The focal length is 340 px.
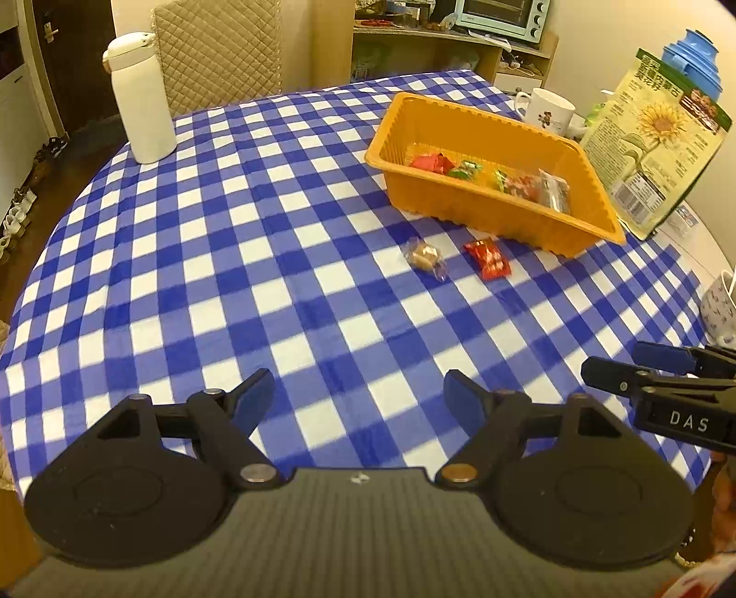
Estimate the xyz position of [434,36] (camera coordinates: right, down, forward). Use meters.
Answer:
(0.241, -0.810, 0.853)

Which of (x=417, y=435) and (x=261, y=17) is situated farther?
(x=261, y=17)

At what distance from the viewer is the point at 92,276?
0.271 meters

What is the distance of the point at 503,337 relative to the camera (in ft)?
0.879

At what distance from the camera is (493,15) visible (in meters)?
0.903

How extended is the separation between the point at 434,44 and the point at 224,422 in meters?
1.661

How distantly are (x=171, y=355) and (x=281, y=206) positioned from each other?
7.34 inches

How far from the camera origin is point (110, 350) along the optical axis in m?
0.222

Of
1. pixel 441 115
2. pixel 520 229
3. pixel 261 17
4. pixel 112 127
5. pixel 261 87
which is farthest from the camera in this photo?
pixel 112 127

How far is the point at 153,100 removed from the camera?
33.8cm

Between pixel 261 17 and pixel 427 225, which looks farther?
pixel 261 17

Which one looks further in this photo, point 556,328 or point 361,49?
point 361,49

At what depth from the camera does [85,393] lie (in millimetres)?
199

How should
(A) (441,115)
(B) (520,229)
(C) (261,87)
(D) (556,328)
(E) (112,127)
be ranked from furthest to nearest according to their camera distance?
(E) (112,127) → (C) (261,87) → (A) (441,115) → (B) (520,229) → (D) (556,328)

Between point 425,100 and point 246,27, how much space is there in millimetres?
876

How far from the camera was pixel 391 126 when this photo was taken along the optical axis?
0.341m

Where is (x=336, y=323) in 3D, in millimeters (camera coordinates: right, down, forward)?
(-17, 25, 265)

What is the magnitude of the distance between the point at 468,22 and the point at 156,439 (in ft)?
4.501

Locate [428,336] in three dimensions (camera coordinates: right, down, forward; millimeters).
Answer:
(54, 36, 265)

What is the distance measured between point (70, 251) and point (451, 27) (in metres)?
1.280

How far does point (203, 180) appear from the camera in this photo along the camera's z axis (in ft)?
1.199

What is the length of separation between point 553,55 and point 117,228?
1572 millimetres

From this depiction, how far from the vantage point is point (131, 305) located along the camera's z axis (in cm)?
25.4
